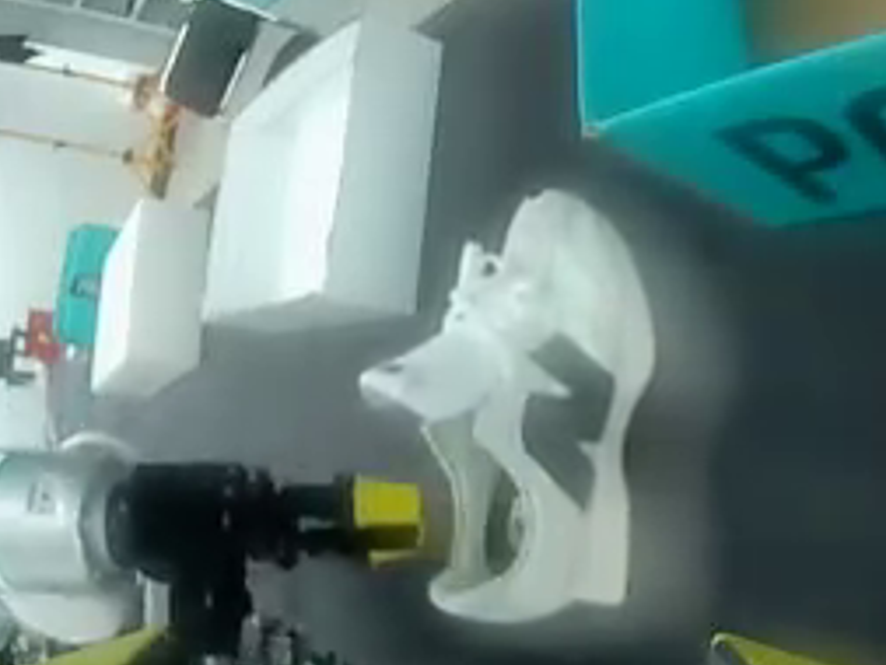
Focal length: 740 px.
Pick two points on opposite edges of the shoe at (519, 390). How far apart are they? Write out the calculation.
Real size ≈ 25.3 cm
Endpoints: (472, 246), (590, 605)
Apparent size = sqrt((590 - 472)^2 + (605 - 246)^2) = 378 px
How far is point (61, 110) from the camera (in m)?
4.136
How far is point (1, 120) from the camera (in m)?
3.916
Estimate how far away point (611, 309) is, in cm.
46.5
